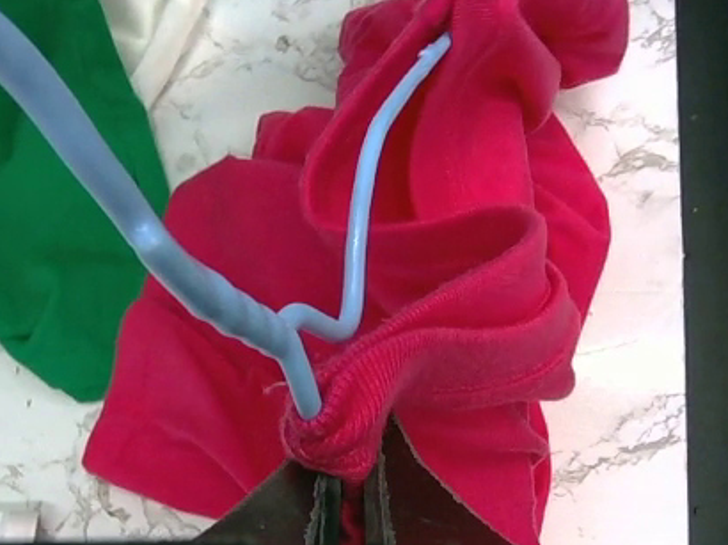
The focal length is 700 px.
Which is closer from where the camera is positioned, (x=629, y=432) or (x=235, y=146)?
(x=629, y=432)

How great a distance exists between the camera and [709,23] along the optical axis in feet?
1.293

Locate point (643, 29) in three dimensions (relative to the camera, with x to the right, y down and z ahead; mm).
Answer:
(154, -133, 394)

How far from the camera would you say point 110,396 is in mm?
373

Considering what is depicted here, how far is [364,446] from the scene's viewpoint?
0.349ft

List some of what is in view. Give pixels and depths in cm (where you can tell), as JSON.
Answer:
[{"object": "light-blue wire hanger", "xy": [141, 233]}, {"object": "ribbed collar", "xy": [371, 419], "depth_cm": 10.7}]

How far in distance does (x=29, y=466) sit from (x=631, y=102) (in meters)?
0.391

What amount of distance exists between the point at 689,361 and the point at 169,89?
0.347 metres

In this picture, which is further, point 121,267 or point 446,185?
point 121,267

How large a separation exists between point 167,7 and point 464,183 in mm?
312

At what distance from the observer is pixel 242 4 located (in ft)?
1.528

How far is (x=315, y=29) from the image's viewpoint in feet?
1.461

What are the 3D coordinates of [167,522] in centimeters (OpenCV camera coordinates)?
(-10.4, 13.3, 35.7)

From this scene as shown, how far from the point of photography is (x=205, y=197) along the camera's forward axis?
1.273 ft

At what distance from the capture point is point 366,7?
41.1 cm

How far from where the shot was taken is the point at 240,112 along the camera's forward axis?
1.434 feet

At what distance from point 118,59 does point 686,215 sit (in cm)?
33.8

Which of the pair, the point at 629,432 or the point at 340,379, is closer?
the point at 340,379
